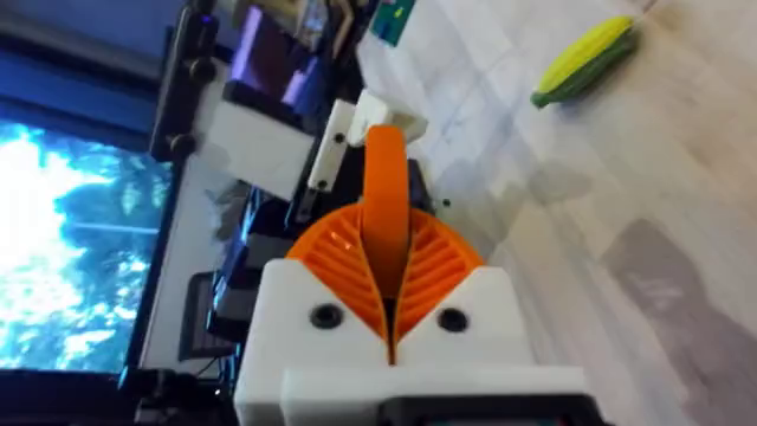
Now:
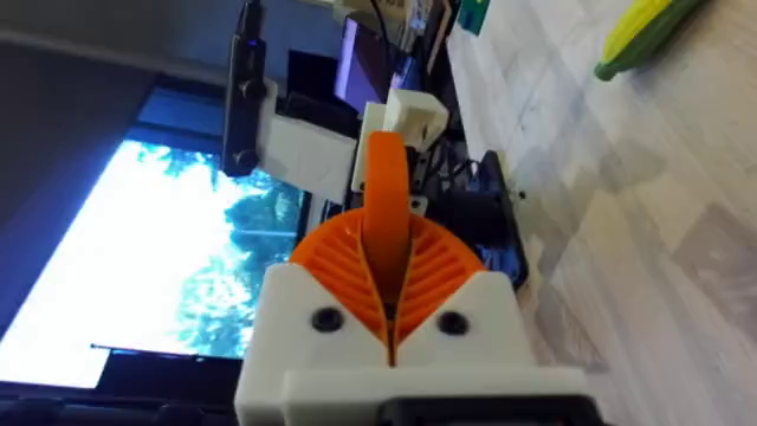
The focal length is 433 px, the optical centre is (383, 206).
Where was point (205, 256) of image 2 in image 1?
[24, 251]
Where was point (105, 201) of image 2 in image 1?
out of view
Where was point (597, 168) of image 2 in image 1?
[525, 183]
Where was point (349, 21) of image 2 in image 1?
[253, 12]
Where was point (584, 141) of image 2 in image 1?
[512, 158]
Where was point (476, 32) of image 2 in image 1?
[392, 44]
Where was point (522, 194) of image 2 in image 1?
[446, 202]
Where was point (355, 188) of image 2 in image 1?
[313, 185]
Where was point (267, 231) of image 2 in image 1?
[111, 225]
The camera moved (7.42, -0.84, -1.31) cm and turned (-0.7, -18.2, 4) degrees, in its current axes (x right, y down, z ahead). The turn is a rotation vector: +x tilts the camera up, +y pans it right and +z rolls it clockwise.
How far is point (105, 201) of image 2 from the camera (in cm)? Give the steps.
Same point in image 1: out of view, so can't triangulate
Estimated depth ≈ 286.0 cm
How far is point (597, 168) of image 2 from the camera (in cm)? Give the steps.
Same point in image 1: (525, 183)
Lens distortion: small
Without the rotation = (525, 183) rotated by (0.7, 18.2, -4) degrees = (699, 156)
Shift in x = 699 − 597 = 102 px
Pixels from centre = 699 − 383 = 316 px
Depth = (focal length × move right − pixels from centre × move ahead) / shift = (433 × 7.42 − 316 × (-1.31)) / 102 = (3212.86 − (-413.96)) / 102 = 3626.82 / 102 = 35.6 cm
